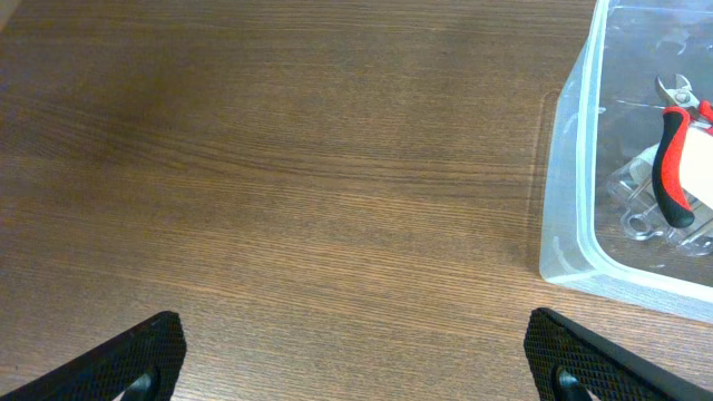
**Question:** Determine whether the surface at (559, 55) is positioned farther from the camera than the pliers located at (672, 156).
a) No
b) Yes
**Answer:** b) Yes

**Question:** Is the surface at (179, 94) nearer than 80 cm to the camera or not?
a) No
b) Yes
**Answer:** b) Yes

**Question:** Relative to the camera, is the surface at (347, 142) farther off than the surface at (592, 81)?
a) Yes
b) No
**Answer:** a) Yes

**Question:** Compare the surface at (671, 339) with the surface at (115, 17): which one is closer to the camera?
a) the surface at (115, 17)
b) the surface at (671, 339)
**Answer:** b) the surface at (671, 339)

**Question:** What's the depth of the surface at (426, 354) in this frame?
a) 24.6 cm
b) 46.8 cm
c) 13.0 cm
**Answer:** a) 24.6 cm

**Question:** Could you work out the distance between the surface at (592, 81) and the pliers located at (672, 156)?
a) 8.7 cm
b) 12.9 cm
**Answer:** a) 8.7 cm

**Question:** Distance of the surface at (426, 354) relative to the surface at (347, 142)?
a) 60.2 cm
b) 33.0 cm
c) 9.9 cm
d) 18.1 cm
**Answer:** d) 18.1 cm

